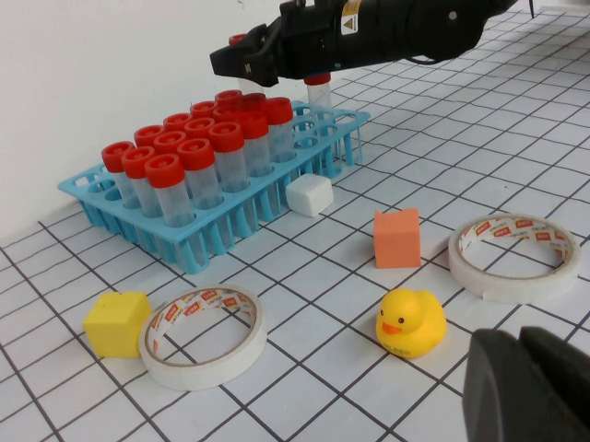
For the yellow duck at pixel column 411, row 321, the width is 50 mm.
